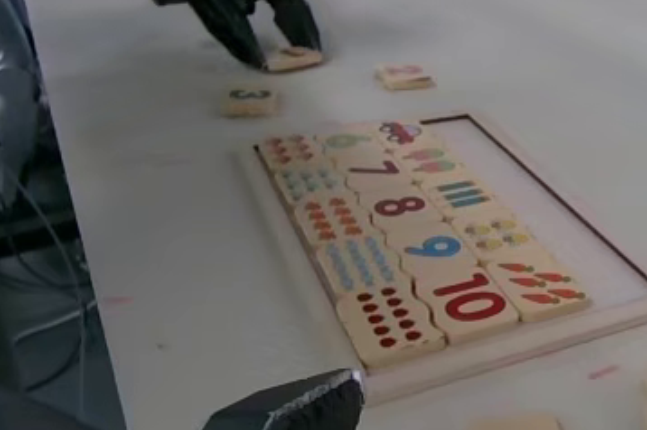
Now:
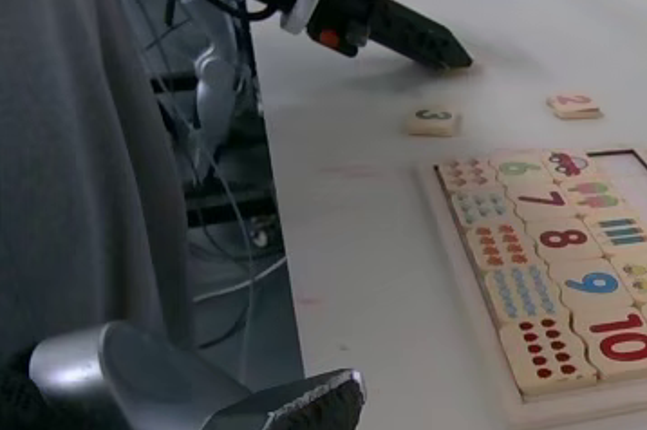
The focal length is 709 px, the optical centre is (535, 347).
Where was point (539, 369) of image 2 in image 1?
[382, 339]
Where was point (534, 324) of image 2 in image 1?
[373, 294]
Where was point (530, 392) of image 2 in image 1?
[373, 364]
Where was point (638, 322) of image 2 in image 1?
[484, 281]
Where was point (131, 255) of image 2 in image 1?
out of view
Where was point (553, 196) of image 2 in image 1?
[387, 165]
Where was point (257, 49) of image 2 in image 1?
[41, 38]
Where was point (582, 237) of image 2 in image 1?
[420, 203]
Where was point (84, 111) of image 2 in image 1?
out of view
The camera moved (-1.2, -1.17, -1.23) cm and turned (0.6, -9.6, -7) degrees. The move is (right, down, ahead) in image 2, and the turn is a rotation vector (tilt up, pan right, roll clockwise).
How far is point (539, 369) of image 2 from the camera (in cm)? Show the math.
Same point in image 1: (382, 339)
Lens distortion: small
With the camera's turn undone = (382, 339) rotated by (-0.6, 9.6, 7) degrees = (504, 335)
Disparity in x = 504 - 539 = -35 px
Pixels from centre = 504 - 535 = -31 px
Depth = (focal length * move right - pixels from centre * move ahead) / disparity = (709 * (-1.2) - (-31) * (-1.23)) / (-35) = (-850.8 - 38.13) / (-35) = -888.93 / (-35) = 25.4 cm
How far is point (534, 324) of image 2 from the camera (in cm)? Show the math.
Same point in image 1: (373, 294)
Lens distortion: small
With the camera's turn undone = (373, 294) rotated by (-0.6, 9.6, 7) degrees = (501, 291)
Disparity in x = 501 - 534 = -33 px
Pixels from centre = 501 - 535 = -34 px
Depth = (focal length * move right - pixels from centre * move ahead) / disparity = (709 * (-1.2) - (-34) * (-1.23)) / (-33) = (-850.8 - 41.82) / (-33) = -892.62 / (-33) = 27.0 cm
